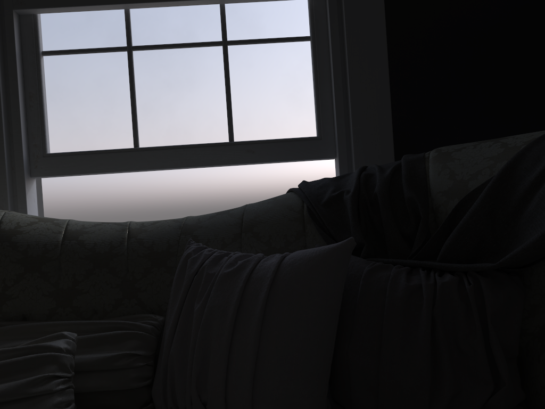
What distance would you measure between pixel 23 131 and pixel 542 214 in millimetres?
1990

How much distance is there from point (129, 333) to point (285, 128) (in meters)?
1.19

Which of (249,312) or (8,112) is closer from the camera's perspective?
(249,312)

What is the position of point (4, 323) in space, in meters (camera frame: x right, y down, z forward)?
(-0.79, 0.32, 1.39)

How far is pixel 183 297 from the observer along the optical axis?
1.26 meters

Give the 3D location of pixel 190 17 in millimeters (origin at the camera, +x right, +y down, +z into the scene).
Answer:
(-372, -888, 2133)

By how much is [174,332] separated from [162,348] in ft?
0.42

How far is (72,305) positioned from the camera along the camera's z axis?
1.44m

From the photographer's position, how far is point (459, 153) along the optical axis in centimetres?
139

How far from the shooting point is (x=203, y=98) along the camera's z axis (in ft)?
7.01

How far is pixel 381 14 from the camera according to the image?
6.72 ft

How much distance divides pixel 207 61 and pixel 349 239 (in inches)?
51.7

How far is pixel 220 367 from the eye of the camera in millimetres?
1092

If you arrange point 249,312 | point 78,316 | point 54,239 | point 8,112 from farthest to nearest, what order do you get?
point 8,112 → point 54,239 → point 78,316 → point 249,312

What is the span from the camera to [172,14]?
213cm

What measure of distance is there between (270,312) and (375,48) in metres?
1.41

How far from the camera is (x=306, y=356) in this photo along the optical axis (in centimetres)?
108

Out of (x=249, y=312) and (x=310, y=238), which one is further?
(x=310, y=238)

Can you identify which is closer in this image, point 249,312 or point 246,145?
point 249,312

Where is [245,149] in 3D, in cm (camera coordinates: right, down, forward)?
(-12, -29, 212)

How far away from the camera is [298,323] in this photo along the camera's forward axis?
1092 mm

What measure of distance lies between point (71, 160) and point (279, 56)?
104cm

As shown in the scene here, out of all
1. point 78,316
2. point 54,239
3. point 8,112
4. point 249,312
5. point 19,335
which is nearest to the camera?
point 249,312
